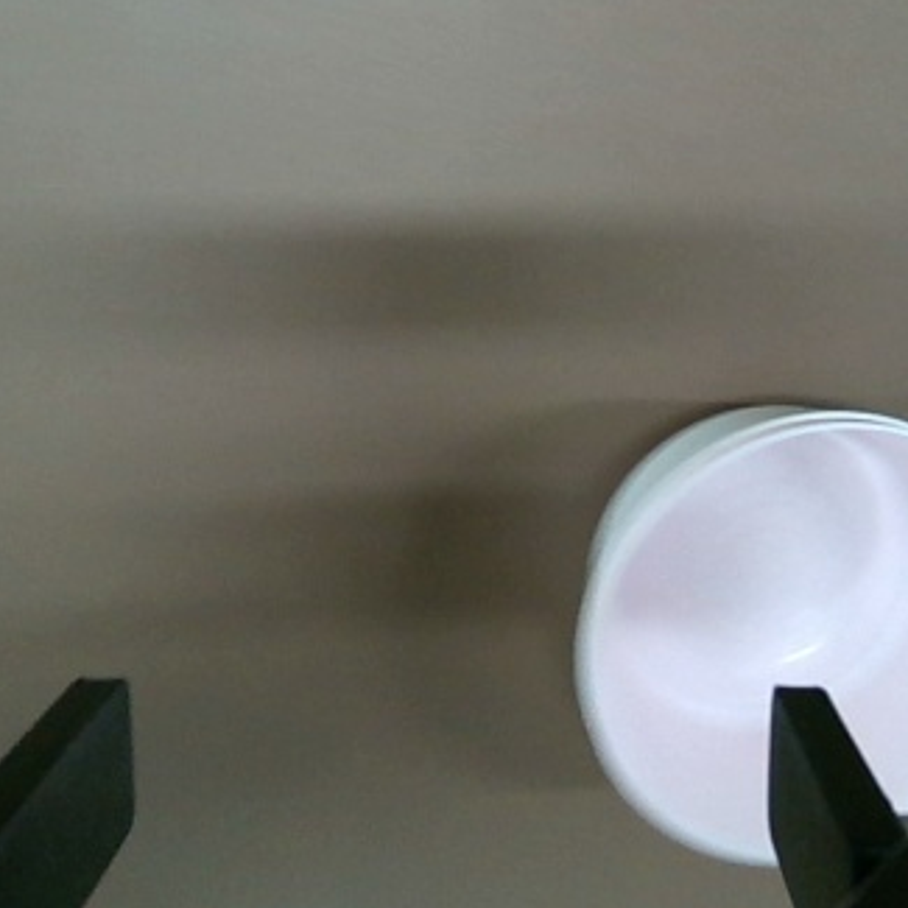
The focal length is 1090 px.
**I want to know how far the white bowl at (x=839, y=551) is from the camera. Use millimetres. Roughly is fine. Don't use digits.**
Three hundred twenty-four millimetres

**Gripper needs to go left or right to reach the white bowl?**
Right

